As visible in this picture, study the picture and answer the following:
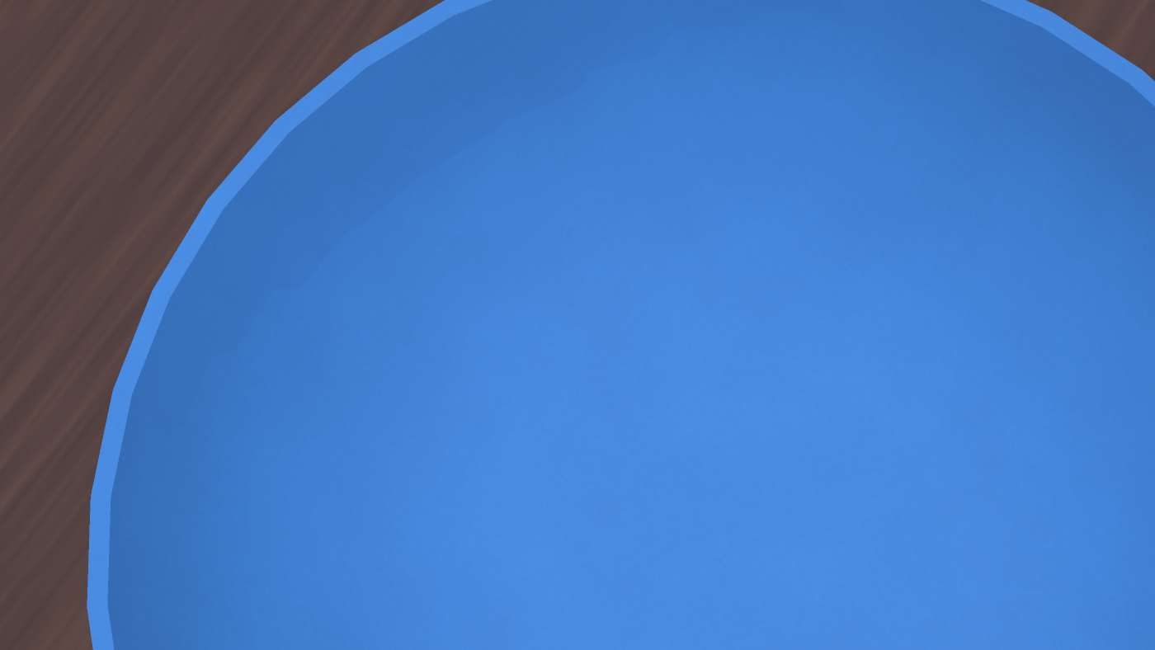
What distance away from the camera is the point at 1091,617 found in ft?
1.106

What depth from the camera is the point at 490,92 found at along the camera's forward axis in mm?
341

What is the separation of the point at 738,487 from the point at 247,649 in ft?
0.282

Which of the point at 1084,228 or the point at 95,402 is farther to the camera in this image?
the point at 95,402

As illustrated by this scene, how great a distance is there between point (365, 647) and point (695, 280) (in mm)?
84

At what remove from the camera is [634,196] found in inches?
14.06

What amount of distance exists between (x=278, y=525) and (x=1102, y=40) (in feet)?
0.558

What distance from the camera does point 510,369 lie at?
360mm

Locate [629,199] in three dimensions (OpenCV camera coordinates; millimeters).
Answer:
(9, -21, 357)

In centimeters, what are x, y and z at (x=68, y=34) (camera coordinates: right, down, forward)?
(-9.5, -5.4, 39.2)

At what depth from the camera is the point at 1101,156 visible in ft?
1.079

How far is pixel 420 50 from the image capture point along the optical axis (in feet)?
1.076

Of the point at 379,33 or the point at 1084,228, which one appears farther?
the point at 379,33

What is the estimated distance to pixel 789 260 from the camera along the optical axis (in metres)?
0.360

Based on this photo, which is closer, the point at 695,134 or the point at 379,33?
the point at 695,134

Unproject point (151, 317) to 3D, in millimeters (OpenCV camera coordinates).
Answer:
(-64, -1, 315)

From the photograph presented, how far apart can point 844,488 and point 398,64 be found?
10.3 cm

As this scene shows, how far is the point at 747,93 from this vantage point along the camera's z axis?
0.348 meters

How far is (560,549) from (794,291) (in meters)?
0.060

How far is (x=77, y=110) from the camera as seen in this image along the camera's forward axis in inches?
15.24
